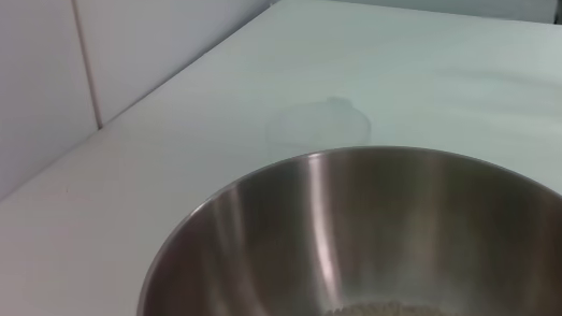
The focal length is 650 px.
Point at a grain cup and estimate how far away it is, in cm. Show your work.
Pixel: (319, 125)
Endpoints: (266, 136), (366, 117)
Apparent size = sqrt((366 - 266)**2 + (136 - 117)**2) = 102 px
Actual size ~ 9.5 cm
Distance = focal length * actual size / apparent size = 650 * 9.5 / 102 = 60.5 cm
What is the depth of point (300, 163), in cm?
37.5
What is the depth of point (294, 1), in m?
0.904
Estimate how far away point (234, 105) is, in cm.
63.1
